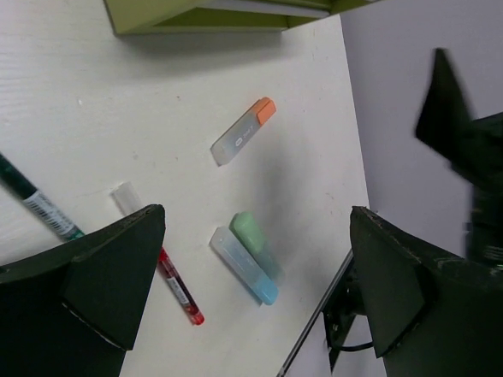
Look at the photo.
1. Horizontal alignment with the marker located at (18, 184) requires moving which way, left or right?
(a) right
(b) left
b
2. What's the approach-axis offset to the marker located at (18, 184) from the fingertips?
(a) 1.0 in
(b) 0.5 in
a
